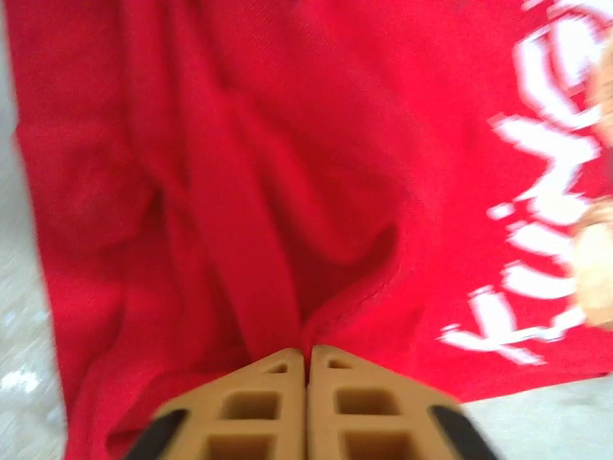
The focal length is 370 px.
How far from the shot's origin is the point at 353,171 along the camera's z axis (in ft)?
0.37

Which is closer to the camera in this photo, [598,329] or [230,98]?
[230,98]

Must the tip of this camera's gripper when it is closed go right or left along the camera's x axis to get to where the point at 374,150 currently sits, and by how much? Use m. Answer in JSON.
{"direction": "right", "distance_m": 0.021}

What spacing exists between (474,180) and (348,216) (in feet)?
0.19

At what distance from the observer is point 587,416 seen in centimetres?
24.5

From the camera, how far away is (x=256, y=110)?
110mm

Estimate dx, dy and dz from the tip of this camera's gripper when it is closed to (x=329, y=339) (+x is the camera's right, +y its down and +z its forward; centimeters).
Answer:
(0.7, -0.3, 1.1)

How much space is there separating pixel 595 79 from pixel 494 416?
0.596 ft

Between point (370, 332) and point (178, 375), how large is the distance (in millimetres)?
66

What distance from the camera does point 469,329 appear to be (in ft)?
0.51

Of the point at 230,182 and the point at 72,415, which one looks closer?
the point at 230,182

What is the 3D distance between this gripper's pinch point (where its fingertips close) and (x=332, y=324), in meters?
0.02

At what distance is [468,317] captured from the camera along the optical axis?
0.497 ft

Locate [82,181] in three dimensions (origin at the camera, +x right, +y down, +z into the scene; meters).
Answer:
(-0.069, -0.014, 0.116)

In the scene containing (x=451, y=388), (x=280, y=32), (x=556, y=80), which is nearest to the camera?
(x=280, y=32)

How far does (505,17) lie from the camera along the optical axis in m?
0.14

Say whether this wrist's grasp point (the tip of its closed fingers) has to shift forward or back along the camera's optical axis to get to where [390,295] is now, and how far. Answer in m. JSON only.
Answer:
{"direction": "forward", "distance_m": 0.026}

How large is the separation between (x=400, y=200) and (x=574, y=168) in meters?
0.10

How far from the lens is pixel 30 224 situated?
0.399 ft

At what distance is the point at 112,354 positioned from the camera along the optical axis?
128 mm

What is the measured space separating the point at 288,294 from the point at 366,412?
0.04 m

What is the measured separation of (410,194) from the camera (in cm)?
11.4

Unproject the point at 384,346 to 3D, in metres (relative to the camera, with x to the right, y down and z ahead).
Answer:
(0.028, 0.041, 0.128)

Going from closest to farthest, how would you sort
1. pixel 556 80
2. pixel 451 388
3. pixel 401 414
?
1. pixel 401 414
2. pixel 556 80
3. pixel 451 388

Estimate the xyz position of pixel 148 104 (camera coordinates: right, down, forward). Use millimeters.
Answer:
(-46, -36, 110)

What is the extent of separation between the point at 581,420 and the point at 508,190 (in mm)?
203
